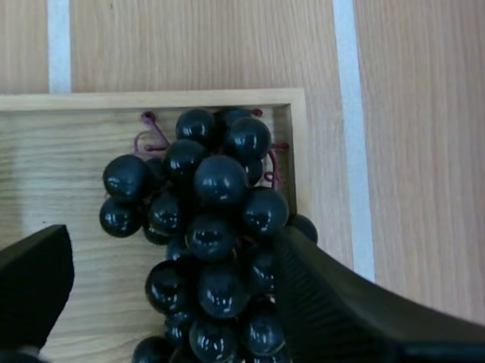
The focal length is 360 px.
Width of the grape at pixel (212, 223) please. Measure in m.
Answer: About 0.02 m.
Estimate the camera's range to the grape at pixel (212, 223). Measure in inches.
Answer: It's roughly 6 in from the lens.
